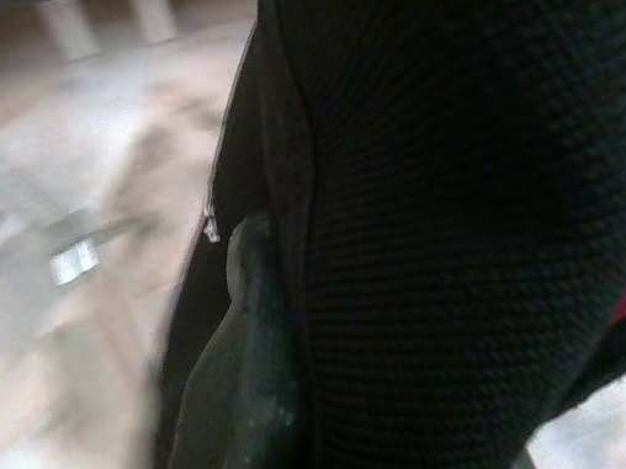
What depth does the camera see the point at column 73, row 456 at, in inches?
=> 26.9 in
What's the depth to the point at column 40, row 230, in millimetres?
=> 855 mm
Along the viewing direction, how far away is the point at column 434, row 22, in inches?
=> 2.5 in
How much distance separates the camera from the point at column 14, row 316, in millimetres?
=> 784 mm
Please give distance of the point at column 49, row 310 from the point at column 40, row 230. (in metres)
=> 0.159 m
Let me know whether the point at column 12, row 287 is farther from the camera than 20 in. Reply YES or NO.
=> YES
